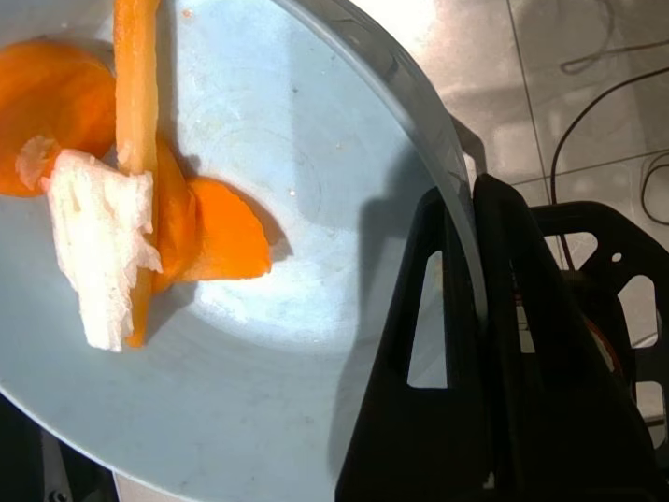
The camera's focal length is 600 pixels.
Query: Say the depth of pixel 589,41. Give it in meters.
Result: 0.917 meters
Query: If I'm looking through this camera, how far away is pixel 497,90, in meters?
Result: 0.976 meters
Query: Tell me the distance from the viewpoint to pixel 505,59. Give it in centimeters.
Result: 95.4 centimeters
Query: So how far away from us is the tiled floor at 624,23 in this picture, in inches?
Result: 35.3 inches
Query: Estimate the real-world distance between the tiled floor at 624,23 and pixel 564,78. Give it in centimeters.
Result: 12.5 centimeters
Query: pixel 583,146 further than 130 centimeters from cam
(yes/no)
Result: no
